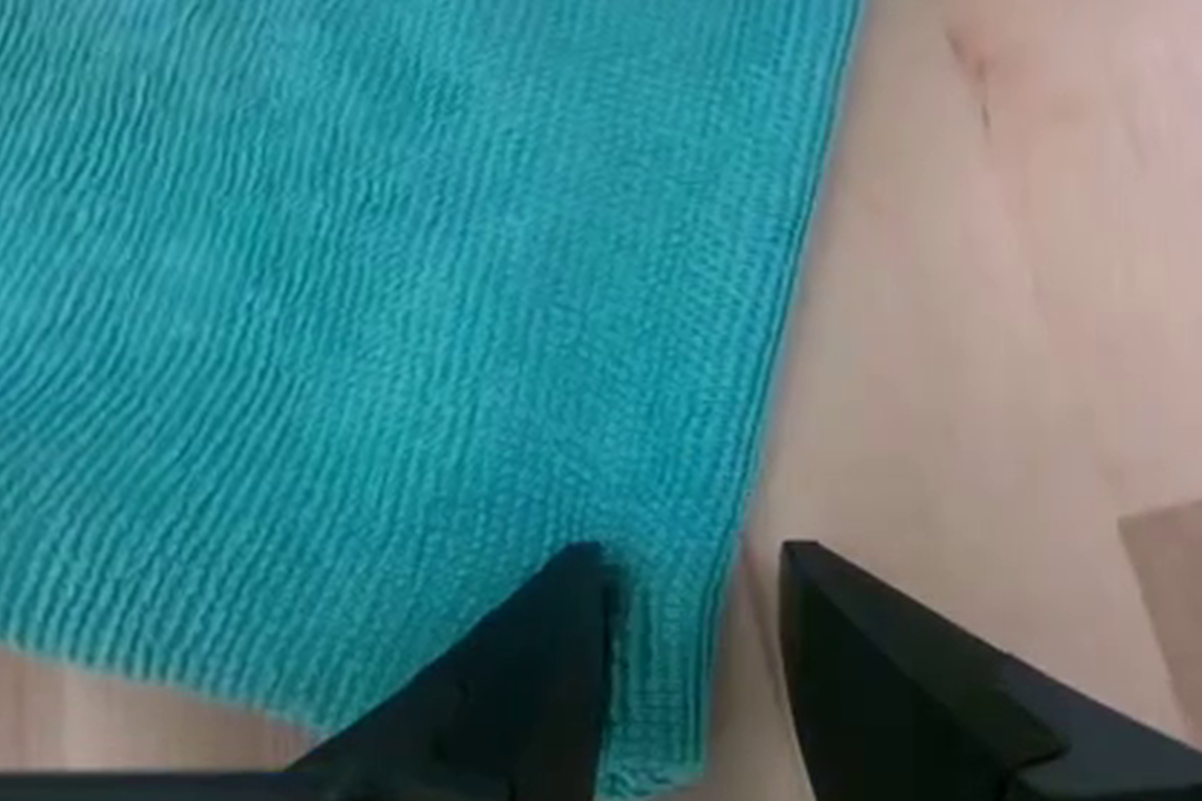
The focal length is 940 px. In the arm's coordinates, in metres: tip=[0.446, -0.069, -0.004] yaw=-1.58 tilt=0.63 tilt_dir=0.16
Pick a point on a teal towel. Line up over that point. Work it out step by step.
Teal towel: at (237, 214)
Spot straight below the gripper: (682, 586)
Error right in the picture ≈ -0.060 m
Error up in the picture ≈ 0.052 m
Picture right, in the arm's axes = (cos(yaw), sin(yaw)) = (cos(-1.58), sin(-1.58)) = (-0.009, -1.000)
Picture up, in the arm's axes = (-sin(yaw), cos(yaw)) = (1.000, -0.009)
Move = error right * picture right + error up * picture up = -0.060 * (-0.009, -1.000) + 0.052 * (1.000, -0.009) = (0.053, 0.060) m
New position = tip + move = (0.446, -0.069) + (0.053, 0.060) = (0.499, -0.009) m
Distance to move = sqrt(0.053^2 + 0.060^2) = 0.080 m
Lined up already (within 0.02 m)? 0.080 >= 0.02, so no
